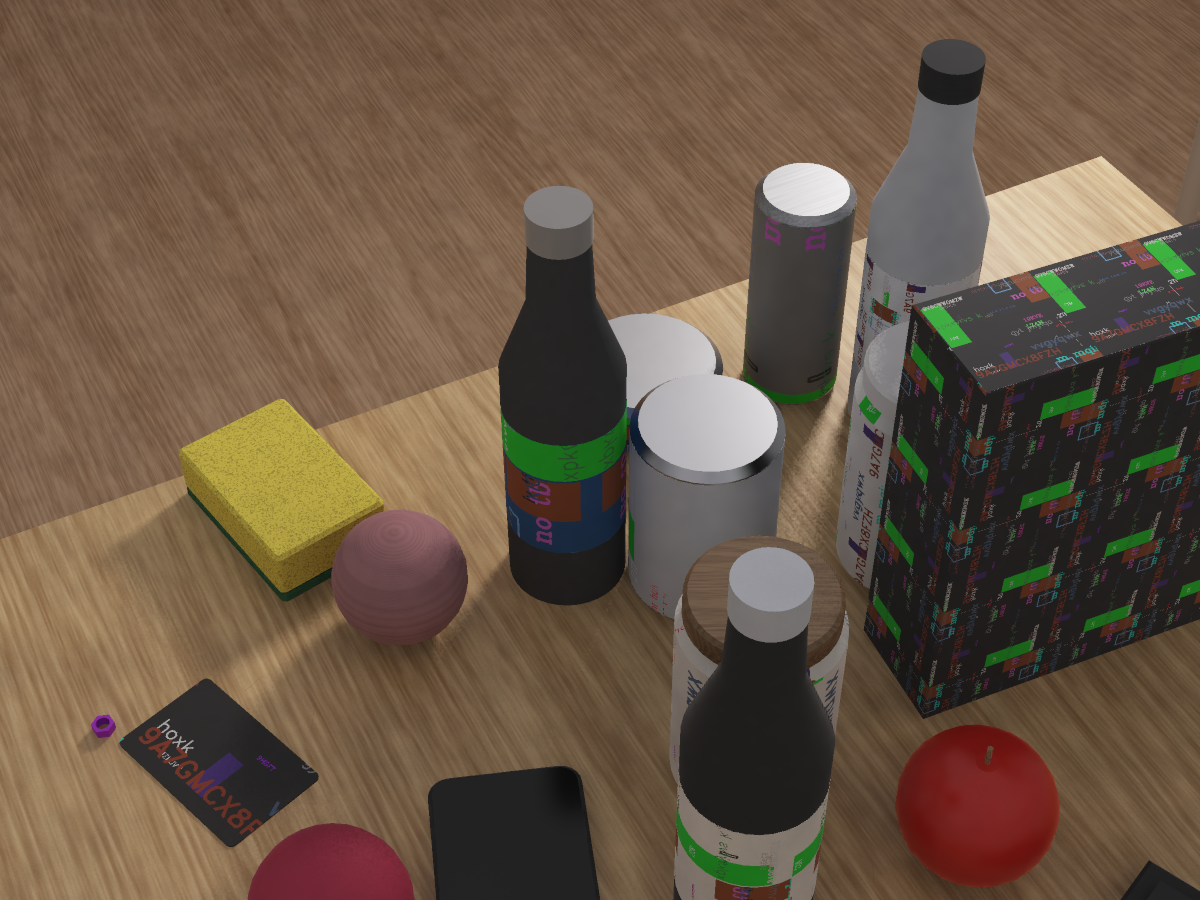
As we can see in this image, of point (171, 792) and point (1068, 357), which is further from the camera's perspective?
point (171, 792)

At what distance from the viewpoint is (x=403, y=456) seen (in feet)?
3.393

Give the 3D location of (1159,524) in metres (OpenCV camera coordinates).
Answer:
(0.258, 0.034, 0.873)

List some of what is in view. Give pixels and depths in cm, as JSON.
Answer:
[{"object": "sponge", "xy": [278, 495], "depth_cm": 96.7}, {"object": "card", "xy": [219, 762], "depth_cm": 89.2}]

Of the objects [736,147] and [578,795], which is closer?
[578,795]

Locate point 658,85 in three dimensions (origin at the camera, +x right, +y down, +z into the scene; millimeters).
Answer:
(86, -538, 2791)

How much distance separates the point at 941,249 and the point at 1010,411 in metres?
0.191

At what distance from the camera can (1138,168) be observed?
8.675 feet

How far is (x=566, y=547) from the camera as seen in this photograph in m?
0.928

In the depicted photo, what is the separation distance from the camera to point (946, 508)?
0.817m

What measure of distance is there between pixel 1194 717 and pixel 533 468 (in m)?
0.339

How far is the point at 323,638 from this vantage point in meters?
0.945

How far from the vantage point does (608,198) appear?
2602 millimetres

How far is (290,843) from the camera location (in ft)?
2.581

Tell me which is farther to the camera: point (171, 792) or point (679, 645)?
point (171, 792)

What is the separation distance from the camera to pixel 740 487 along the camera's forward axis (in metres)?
0.878

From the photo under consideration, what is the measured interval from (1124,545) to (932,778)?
0.495 feet

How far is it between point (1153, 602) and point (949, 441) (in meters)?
0.190
